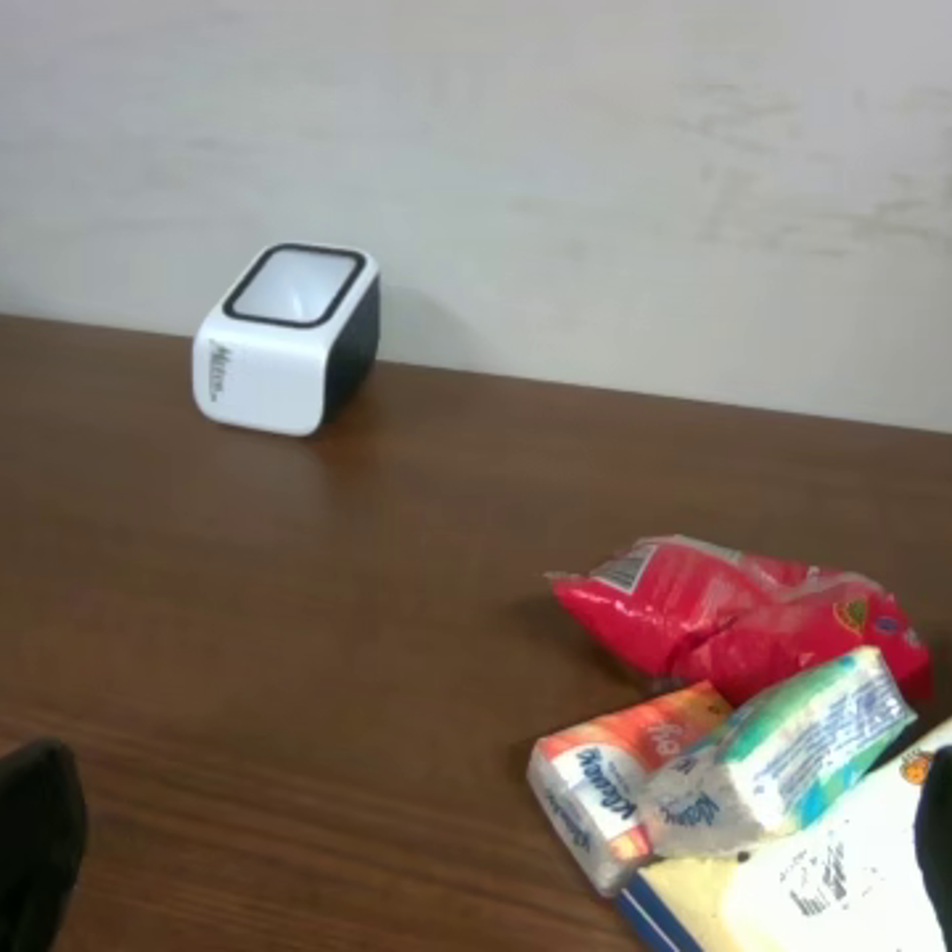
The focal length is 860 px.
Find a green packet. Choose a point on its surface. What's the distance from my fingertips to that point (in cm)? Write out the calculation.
Where the fingertips would meet: at (495, 788), depth: about 9.5 cm
Green packet: at (749, 789), depth: about 22.3 cm
Ahead = object depth - fingertip depth = 22.3 - 9.5 = 12.8 cm
Right of the fingertips: about 6.6 cm
Down from the fingertips: about 4.8 cm
Total distance = sqrt(ahead^2 + right^2 + down^2) = sqrt(12.8^2 + 6.6^2 + 4.8^2) = 15.2 cm
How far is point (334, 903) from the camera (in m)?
0.27
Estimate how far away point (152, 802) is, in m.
0.29
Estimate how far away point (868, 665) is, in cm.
25.5
